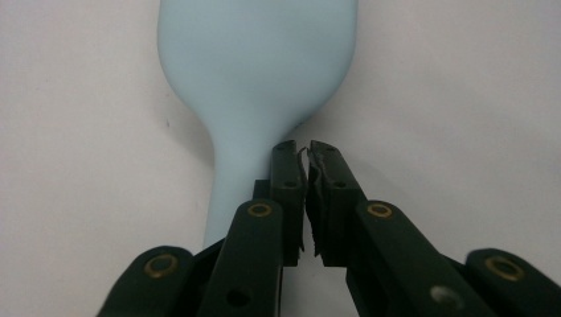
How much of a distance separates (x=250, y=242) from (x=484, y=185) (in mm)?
114

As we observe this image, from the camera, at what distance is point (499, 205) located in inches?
4.81

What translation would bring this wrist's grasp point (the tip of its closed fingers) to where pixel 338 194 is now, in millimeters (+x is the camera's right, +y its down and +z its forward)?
(6, 3, -37)

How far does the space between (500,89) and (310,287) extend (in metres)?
0.123

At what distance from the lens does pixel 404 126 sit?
0.128 meters

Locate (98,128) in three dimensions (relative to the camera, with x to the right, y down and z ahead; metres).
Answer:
(-0.083, -0.013, 0.130)

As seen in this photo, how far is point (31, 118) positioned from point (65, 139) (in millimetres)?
20

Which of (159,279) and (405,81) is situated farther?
(405,81)

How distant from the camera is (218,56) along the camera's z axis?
90 mm

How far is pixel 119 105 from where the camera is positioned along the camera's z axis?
0.434ft

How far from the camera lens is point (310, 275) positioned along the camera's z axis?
119 mm

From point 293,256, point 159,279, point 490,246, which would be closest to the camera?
point 159,279

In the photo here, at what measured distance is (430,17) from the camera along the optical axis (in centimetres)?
13.7

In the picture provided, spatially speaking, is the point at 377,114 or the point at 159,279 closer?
the point at 159,279

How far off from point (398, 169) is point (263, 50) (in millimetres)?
77

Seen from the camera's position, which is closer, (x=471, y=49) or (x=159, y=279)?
(x=159, y=279)

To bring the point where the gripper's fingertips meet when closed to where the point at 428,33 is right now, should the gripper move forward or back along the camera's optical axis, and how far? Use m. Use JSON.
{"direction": "forward", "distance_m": 0.024}

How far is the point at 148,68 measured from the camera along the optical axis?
0.443 feet

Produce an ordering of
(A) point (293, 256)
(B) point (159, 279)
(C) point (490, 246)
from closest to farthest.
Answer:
(B) point (159, 279) → (A) point (293, 256) → (C) point (490, 246)

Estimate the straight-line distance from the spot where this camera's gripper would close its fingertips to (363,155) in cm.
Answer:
3.2

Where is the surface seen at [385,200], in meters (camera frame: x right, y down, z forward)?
(0.045, 0.018, 0.123)

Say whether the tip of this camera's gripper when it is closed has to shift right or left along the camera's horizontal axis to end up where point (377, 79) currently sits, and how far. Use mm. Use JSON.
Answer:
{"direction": "right", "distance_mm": 36}

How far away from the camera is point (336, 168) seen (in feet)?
0.279

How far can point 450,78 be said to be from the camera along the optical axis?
13.2cm

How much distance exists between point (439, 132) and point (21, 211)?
187 mm

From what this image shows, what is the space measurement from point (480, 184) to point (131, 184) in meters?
0.152

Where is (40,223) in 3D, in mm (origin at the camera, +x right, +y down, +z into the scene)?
(-104, 29, 124)
